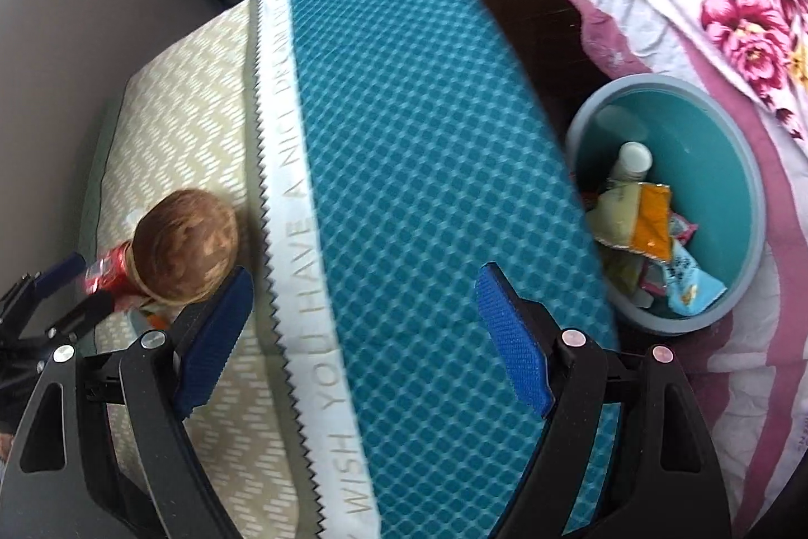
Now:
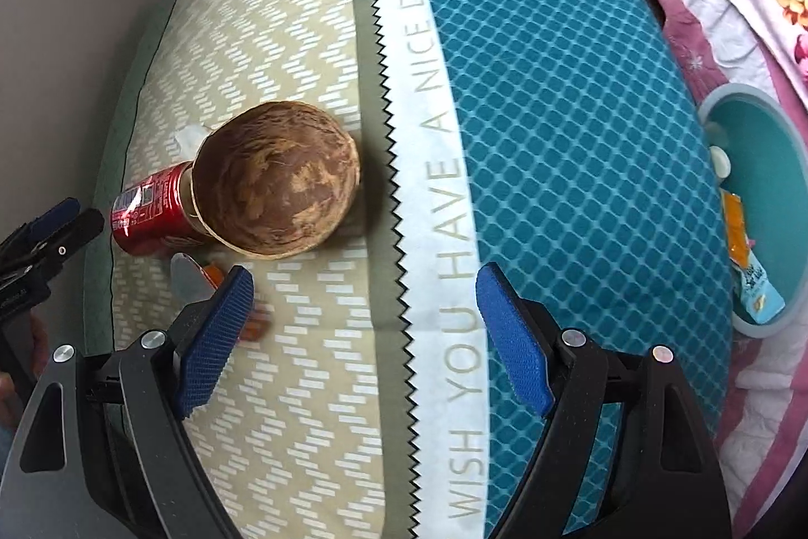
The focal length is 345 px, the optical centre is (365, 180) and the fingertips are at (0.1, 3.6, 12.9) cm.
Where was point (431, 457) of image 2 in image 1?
[319, 457]
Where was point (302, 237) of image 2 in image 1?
[210, 288]
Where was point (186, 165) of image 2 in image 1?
[128, 243]
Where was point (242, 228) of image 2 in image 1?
[171, 285]
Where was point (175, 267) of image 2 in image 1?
[131, 317]
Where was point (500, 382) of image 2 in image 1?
[359, 393]
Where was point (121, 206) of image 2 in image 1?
[90, 275]
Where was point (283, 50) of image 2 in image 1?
[196, 141]
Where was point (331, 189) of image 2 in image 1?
[227, 251]
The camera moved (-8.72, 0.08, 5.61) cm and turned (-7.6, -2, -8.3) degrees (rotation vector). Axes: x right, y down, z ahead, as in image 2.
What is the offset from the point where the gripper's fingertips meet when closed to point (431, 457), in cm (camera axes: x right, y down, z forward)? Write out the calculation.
Same point in image 1: (319, 457)
Lens distortion: too large to triangulate
Depth by eye ~ 14.7 cm
Right of the camera ~ 3.8 cm
Down from the camera ~ 15.8 cm
From the fingertips = (right, down, depth) - fingertips = (3.8, 15.8, 14.7) - (0.1, 3.6, 12.9) = (3.7, 12.2, 1.8) cm
Between the fingers? no
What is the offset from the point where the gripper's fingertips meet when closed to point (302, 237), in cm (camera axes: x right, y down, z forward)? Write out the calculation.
Same point in image 1: (210, 288)
Lens distortion: too large to triangulate
Depth by eye ~ 20.3 cm
Right of the camera = (x - centre x) * depth / focal length = (302 - 365) * 20.3 / 345 = -3.7 cm
Down from the camera = (y - centre y) * depth / focal length = (237 - 180) * 20.3 / 345 = 3.4 cm
From the fingertips = (right, down, depth) - fingertips = (-3.7, 3.4, 20.3) - (0.1, 3.6, 12.9) = (-3.8, -0.2, 7.4) cm
Between the fingers? no
